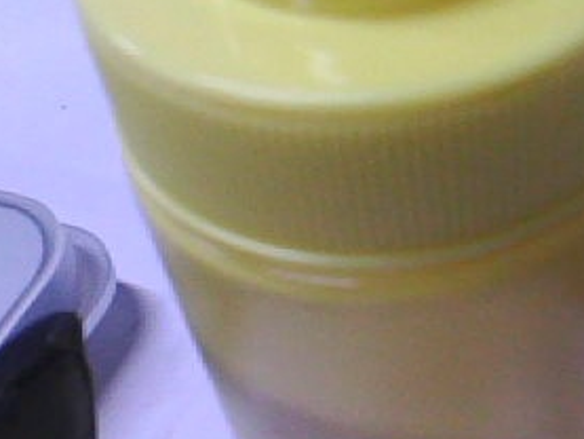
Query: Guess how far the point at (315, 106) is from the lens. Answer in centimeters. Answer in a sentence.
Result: Along the camera's viewing axis, the point at (315, 106) is 8.7 cm out.
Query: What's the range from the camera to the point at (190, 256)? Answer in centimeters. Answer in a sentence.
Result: In this image, the depth of the point at (190, 256) is roughly 11.0 cm.
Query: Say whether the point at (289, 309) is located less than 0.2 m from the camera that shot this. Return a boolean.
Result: True
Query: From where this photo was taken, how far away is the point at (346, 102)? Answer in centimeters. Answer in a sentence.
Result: The estimated depth of the point at (346, 102) from the camera is 8.6 cm.
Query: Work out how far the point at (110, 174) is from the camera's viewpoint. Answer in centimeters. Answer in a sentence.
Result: The camera is separated from the point at (110, 174) by 32.4 cm.
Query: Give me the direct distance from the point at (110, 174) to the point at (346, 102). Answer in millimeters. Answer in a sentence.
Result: Going straight from the point at (110, 174) to the point at (346, 102) covers 245 mm.
